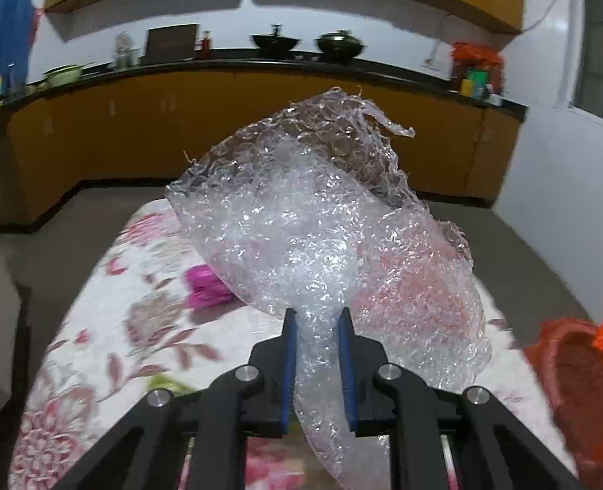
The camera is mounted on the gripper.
- Can you tell how far the surface at (367, 178) is from the camera? I need it in cm.
- about 14.6 centimeters
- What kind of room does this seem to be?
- It looks like a kitchen, with a long curved counter and cabinets along the back wall.
- I want to know how far the surface at (218, 130) is from the surface at (527, 66). I need it in cm.
- about 219.6 centimeters
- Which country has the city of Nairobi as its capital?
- Nairobi is the capital of Kenya.
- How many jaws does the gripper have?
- The gripper has two jaws.
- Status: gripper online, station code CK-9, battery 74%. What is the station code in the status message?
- The station code is CK-9.
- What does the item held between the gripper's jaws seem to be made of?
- Clear, thin plastic
- How far is the floral worktop at (95, 340) from where the picture was taken? I need it in cm.
- about 24.3 centimeters
- Between the floral worktop at (95, 340) and the bubble wrap sheet at (309, 231), what's the distance? I need it in cm.
- about 27.4 centimeters
